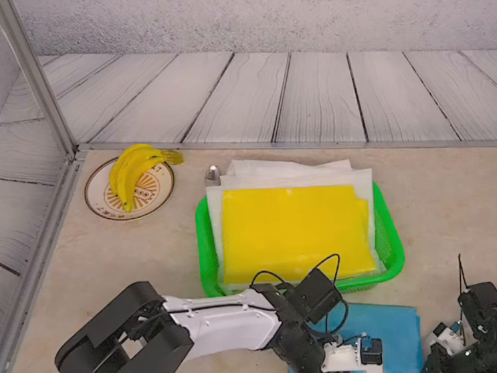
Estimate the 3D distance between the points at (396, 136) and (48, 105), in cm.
82.8
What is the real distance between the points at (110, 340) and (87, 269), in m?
0.552
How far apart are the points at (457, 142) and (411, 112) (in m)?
0.155
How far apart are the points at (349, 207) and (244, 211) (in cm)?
20.7
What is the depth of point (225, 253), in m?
0.932
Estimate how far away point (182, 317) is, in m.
0.520
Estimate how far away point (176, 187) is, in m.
1.144
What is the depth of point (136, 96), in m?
1.163
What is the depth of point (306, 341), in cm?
75.2
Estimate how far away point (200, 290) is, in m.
0.893
